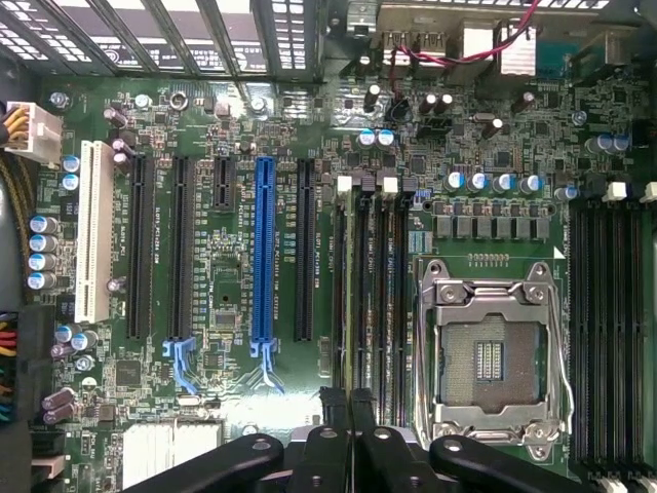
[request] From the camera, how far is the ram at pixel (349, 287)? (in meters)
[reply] 0.204 m, roughly.
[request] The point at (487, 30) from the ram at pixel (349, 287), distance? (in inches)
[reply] The distance is about 5.4 in.
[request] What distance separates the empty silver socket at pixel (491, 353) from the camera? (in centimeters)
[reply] About 20.6 cm from the camera.
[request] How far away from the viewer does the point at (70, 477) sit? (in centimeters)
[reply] Estimated at 19.7 cm.
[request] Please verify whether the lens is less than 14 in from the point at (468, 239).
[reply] yes
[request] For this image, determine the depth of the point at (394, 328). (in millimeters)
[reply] The depth is 205 mm.
